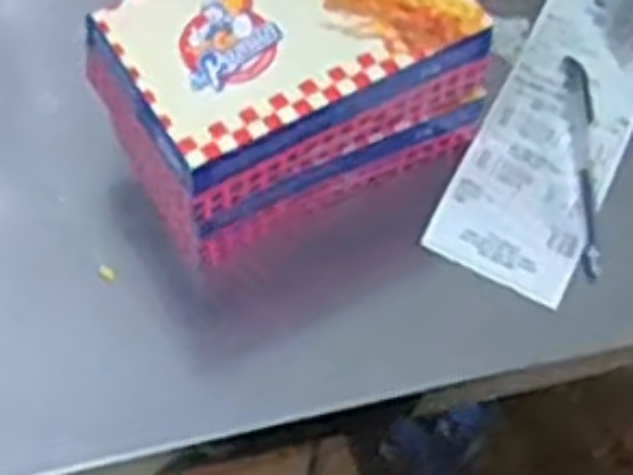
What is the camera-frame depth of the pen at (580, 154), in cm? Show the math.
Edges: (573, 57), (594, 280)
Physical size across the view ~ 12.9 cm
Size in pixels = sqrt((594 - 573)**2 + (280 - 57)**2) = 224 px
Focal length ~ 1280 px
Distance = focal length * physical size / size in pixels = 1280 * 12.9 / 224 = 73.7 cm
